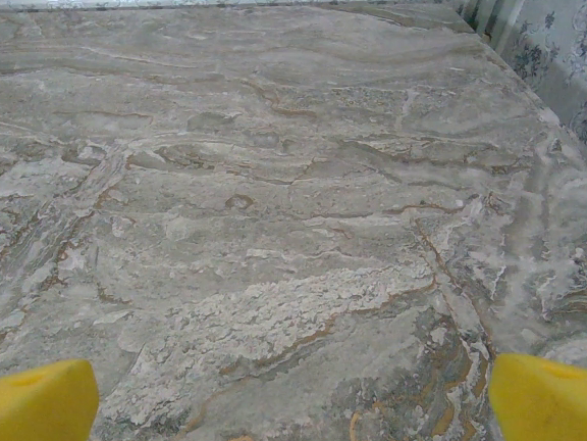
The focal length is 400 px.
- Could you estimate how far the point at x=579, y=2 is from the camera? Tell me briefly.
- Close to 13.5in.
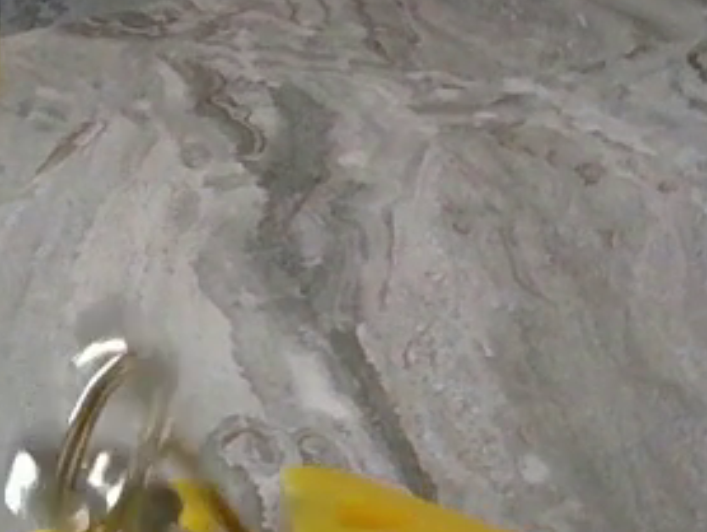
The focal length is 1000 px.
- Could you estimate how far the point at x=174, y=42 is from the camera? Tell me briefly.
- Close to 21.2in.
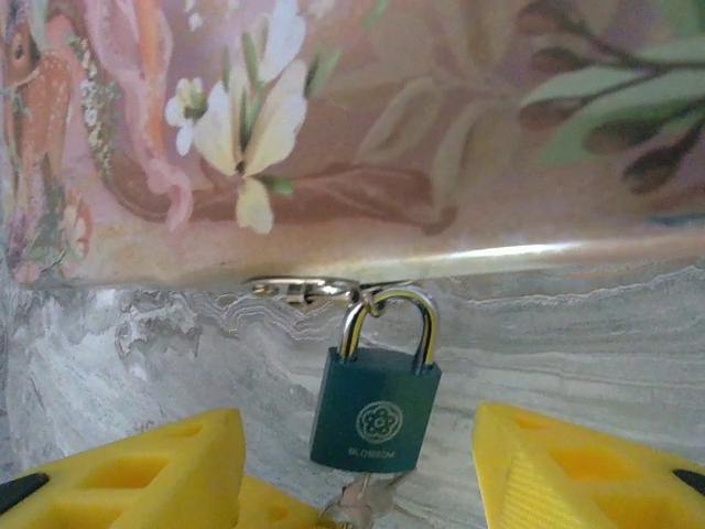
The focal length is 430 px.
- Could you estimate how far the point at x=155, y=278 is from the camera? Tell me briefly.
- Close to 3.2in.
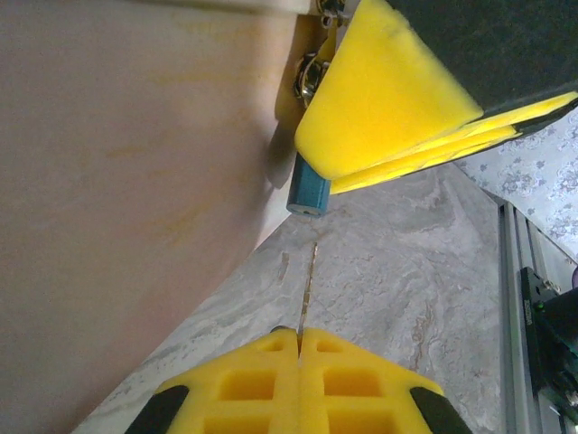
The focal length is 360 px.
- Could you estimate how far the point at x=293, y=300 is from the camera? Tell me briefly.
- Close to 8.7in.
